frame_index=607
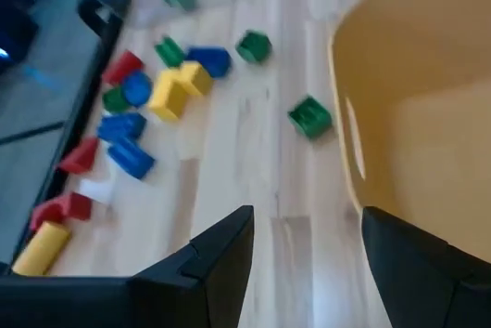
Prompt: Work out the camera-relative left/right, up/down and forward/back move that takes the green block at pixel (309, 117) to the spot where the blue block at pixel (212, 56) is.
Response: left by 5 in / up by 4 in / forward by 3 in

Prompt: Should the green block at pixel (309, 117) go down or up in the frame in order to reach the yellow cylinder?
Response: down

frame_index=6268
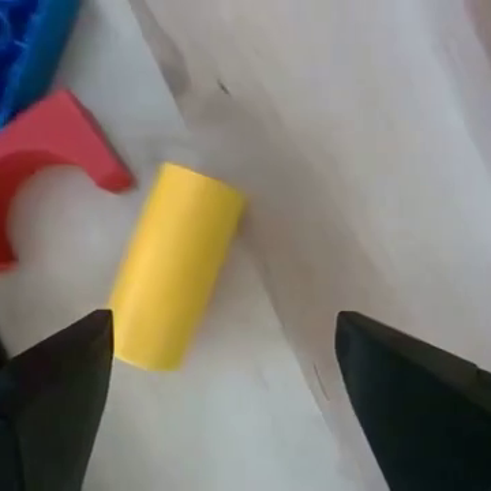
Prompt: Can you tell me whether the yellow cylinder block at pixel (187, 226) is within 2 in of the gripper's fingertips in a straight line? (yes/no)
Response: yes

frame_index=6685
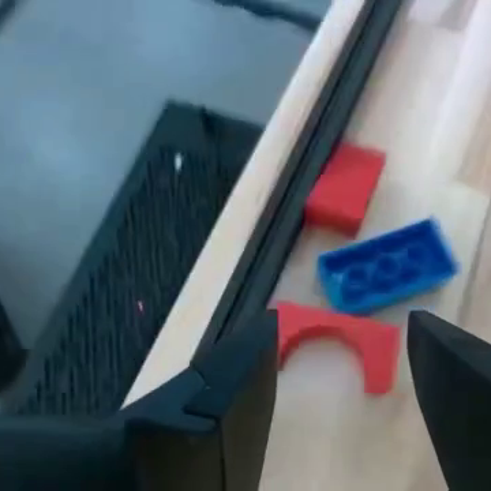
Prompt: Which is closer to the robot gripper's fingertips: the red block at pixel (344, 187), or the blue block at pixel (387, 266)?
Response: the blue block

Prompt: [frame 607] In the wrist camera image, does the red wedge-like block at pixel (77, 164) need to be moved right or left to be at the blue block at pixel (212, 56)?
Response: right

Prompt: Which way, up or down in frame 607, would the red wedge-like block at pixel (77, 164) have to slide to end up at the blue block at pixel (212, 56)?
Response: up

